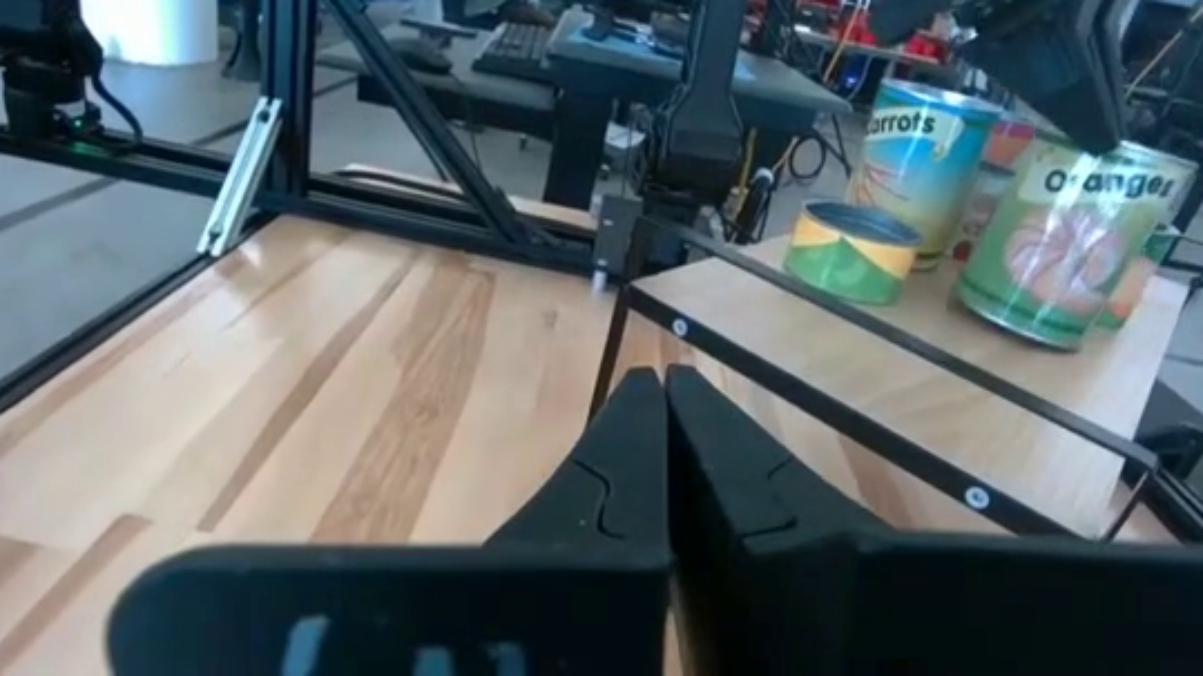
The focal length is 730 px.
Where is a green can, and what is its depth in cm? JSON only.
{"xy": [1085, 206], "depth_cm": 34.0}
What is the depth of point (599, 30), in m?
1.188
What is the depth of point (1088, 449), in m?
0.278
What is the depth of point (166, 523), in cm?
34.5
